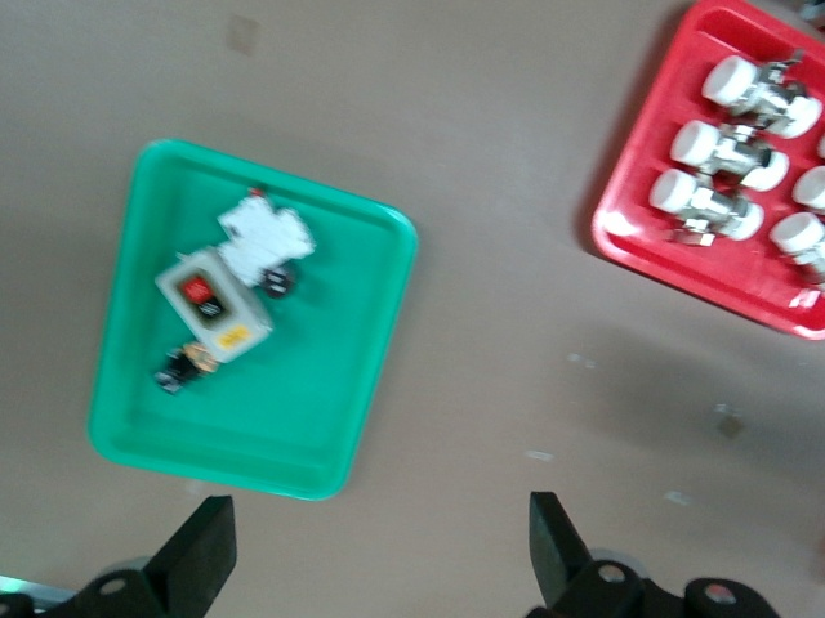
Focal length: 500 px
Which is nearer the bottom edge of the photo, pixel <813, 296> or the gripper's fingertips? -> the gripper's fingertips
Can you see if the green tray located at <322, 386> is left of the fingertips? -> yep
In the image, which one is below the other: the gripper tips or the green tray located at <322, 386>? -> the gripper tips
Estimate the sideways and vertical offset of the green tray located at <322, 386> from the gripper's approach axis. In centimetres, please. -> left 9 cm; down 5 cm
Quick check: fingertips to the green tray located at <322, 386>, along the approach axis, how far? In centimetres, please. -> roughly 38 cm
